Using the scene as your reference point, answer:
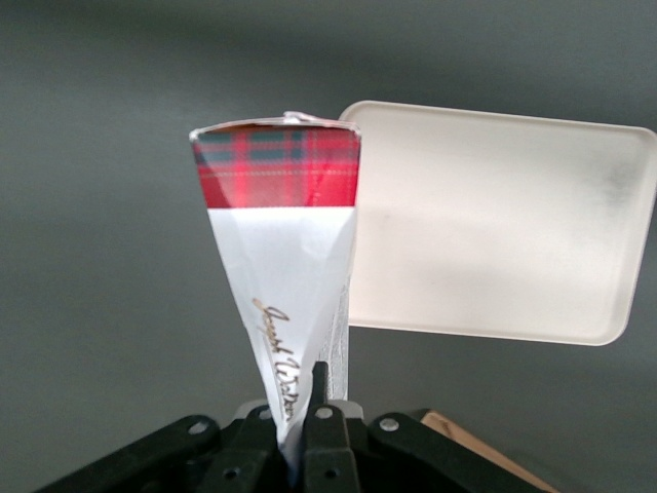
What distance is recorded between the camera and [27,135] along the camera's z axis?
0.467 meters

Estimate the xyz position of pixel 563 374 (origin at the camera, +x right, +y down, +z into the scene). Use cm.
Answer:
(29.9, 15.8, 51.1)

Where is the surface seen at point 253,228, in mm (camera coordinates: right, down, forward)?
(-22, -6, 110)

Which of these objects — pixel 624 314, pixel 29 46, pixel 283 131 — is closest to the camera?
pixel 283 131

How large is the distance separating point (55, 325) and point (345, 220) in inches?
21.27

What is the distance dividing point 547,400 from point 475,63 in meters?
0.430

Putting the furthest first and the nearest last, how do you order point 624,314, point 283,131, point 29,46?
point 624,314 > point 29,46 > point 283,131

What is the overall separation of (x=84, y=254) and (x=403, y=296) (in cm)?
39.8

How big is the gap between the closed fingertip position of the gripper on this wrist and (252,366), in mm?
372

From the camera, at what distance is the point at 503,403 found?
0.518 meters

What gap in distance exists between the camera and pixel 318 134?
10.6 cm

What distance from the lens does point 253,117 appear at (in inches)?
18.19

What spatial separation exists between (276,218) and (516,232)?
44.2 centimetres

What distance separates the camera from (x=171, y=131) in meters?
0.465

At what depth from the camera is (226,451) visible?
0.305 ft

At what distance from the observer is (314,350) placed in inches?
4.67

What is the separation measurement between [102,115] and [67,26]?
10.1 cm

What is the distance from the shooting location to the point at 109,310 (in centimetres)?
50.1

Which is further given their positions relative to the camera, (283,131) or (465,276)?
(465,276)

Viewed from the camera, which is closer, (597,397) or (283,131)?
(283,131)

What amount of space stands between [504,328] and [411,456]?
453 millimetres

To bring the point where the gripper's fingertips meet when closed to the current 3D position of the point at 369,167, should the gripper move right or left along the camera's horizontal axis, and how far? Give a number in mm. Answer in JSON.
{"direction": "right", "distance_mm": 56}

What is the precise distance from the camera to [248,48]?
0.450m

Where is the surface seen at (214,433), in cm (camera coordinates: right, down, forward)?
(-3.2, 5.0, 10.8)

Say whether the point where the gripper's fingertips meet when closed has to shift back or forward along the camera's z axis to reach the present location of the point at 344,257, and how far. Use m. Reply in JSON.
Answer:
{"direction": "back", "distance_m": 0.049}

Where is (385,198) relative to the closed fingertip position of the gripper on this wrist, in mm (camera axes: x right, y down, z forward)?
(76, -116, 311)
